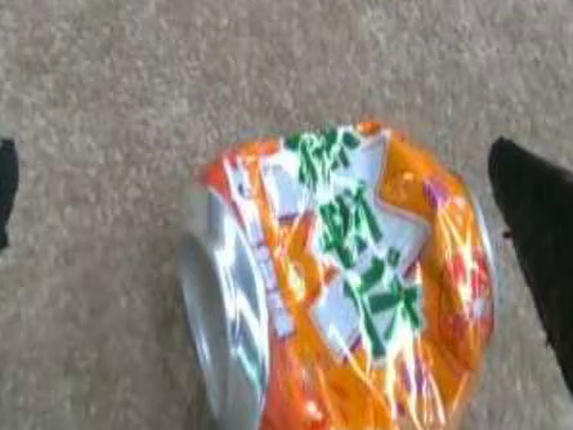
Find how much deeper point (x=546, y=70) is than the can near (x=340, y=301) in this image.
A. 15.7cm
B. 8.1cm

A

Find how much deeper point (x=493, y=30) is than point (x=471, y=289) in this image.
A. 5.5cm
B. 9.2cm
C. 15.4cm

C

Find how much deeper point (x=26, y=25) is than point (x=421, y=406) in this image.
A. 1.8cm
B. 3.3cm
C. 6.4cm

C

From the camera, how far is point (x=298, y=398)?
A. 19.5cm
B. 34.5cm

A

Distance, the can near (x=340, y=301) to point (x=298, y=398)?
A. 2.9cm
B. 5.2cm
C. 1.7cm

A

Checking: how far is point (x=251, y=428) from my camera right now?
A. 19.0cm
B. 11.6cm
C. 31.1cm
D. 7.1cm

A

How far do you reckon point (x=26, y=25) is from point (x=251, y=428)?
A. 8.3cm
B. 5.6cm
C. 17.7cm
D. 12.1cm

C

